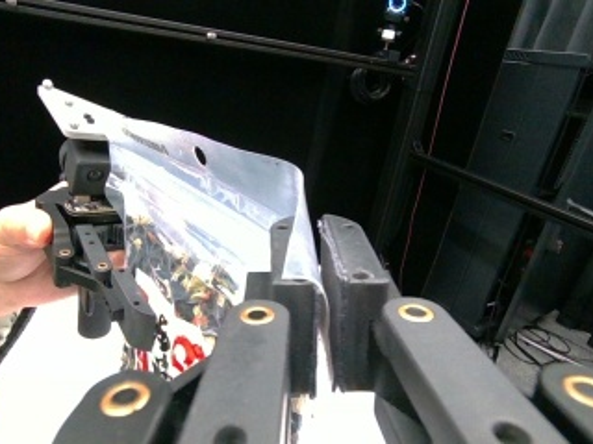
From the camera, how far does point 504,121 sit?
1506mm

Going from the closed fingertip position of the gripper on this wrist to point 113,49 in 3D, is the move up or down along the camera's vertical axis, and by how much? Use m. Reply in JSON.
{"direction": "up", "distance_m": 0.468}

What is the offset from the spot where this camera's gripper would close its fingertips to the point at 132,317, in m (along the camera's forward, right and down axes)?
(0.070, -0.080, 0.038)

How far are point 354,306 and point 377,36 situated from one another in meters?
1.487

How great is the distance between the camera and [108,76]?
106.7cm

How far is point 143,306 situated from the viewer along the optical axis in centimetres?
18.2

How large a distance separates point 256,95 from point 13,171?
735mm

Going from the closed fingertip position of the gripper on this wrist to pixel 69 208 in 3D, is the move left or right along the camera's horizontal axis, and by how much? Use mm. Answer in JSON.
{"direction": "left", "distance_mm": 144}

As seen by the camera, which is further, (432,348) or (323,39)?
(323,39)

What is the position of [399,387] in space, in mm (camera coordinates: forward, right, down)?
(70, 18, 28)

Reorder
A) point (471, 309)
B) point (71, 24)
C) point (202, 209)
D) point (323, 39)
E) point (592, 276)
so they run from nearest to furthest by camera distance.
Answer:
point (202, 209) → point (71, 24) → point (323, 39) → point (471, 309) → point (592, 276)

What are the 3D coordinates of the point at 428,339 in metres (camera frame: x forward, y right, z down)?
(0.064, 0.021, 0.018)

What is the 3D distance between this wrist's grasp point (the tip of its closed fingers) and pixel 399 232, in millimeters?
1629

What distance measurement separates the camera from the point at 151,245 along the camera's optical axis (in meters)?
0.184

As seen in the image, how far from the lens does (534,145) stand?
1.423 meters

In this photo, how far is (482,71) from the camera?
1495 millimetres

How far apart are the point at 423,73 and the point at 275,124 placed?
530 millimetres

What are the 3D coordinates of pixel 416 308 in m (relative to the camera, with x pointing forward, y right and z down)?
(0.073, 0.021, 0.015)

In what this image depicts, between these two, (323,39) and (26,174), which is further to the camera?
(323,39)

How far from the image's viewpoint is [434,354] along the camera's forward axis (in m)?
0.060

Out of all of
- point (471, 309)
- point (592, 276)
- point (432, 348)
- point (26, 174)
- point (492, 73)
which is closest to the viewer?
point (432, 348)

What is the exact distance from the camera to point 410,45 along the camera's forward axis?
1.393m

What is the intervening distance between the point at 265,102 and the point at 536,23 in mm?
1554

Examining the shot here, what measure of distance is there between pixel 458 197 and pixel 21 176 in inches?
61.23

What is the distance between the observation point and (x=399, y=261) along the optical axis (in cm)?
174.7

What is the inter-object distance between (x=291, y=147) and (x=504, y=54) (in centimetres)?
86.3

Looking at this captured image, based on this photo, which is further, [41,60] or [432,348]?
[41,60]
